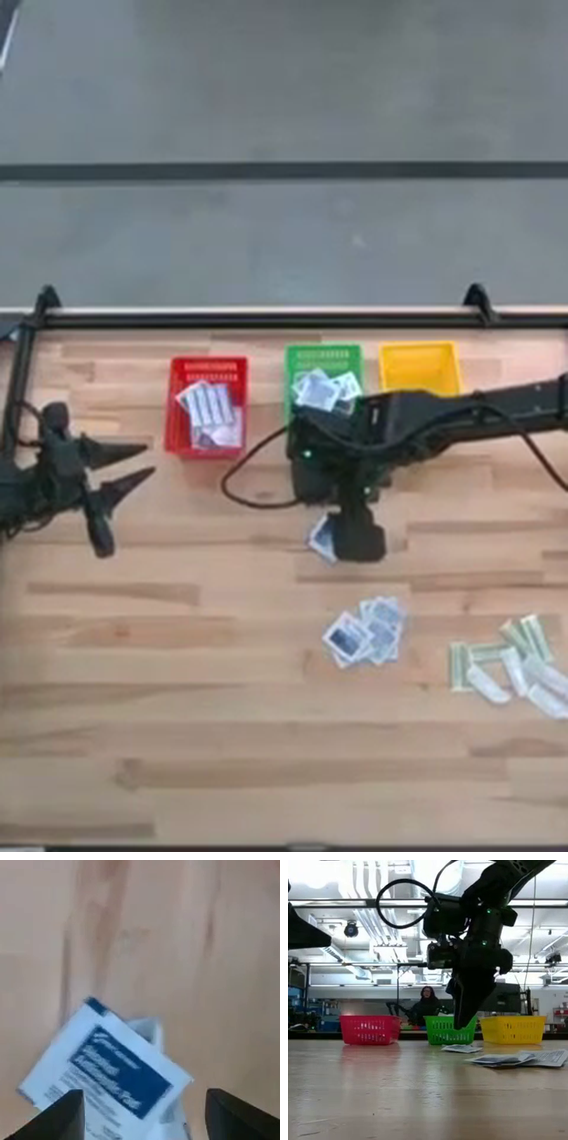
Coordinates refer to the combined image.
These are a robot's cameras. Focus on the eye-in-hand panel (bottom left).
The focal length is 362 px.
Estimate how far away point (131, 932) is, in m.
0.140
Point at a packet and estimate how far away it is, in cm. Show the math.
Location: (103, 1076)
Endpoints: (51, 1043), (154, 1126)
Span in pixels = √((154 − 51)² + (1126 − 1043)²) = 132 px
Actual span ≈ 5.2 cm
Distance from the camera = focal length × actual span ÷ span in pixels = 362 × 5.2 ÷ 132 = 14.3 cm
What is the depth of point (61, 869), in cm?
14.1
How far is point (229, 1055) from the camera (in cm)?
14.0
